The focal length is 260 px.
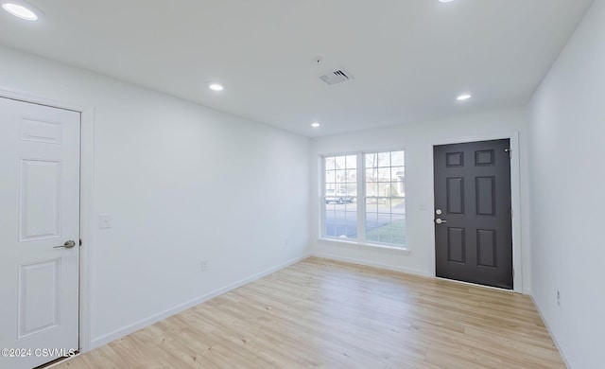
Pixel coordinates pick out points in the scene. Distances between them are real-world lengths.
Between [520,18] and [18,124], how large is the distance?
3.70m

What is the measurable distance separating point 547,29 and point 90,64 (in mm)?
3603

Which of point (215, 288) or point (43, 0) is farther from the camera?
point (215, 288)

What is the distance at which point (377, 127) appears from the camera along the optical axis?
15.2 ft

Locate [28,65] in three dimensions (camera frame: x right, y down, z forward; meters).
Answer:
(-2.20, -0.95, 2.07)

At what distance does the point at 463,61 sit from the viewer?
223cm

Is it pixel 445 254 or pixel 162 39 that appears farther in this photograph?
pixel 445 254

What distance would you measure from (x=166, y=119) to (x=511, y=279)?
4.95m

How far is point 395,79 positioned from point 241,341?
2966 mm

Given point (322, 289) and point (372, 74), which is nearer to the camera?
point (372, 74)

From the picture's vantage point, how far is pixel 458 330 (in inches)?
102

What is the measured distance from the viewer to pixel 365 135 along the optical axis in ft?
15.8

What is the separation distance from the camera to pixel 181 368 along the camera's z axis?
2.09 metres

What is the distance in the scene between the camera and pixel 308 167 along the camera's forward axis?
549cm

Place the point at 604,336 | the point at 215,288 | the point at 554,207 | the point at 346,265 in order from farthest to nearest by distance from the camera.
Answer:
the point at 346,265 → the point at 215,288 → the point at 554,207 → the point at 604,336

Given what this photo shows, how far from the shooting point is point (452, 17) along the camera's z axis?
5.42ft

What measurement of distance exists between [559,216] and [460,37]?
173 cm

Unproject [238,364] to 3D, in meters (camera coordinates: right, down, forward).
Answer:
(-0.53, 1.49, 2.13)

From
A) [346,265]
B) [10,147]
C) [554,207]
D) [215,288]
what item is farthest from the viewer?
[346,265]

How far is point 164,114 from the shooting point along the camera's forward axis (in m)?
2.94

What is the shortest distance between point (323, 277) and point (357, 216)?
55.1 inches

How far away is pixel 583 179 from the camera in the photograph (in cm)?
172

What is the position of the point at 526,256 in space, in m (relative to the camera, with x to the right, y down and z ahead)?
(2.99, 0.97, 3.44)
